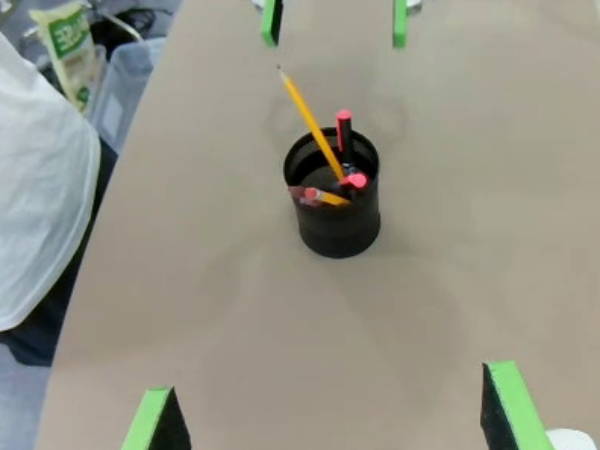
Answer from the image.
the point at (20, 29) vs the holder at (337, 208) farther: point at (20, 29)
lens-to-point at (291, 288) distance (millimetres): 524
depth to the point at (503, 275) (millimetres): 500
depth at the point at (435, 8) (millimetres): 687
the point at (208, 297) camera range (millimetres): 530
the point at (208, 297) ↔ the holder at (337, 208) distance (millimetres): 166
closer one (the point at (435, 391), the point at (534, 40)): point at (435, 391)
